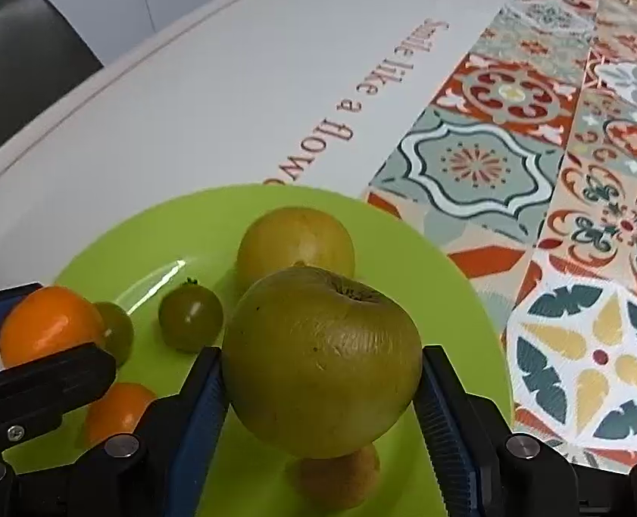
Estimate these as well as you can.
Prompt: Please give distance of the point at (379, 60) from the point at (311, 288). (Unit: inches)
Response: 11.6 in

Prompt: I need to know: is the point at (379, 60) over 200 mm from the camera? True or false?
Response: true

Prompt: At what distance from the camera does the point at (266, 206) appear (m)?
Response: Looks like 0.233 m.

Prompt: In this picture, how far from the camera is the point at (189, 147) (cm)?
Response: That's 29.9 cm.

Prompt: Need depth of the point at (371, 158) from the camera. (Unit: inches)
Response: The point at (371, 158) sits about 10.9 in away.

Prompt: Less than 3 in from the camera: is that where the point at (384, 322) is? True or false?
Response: false

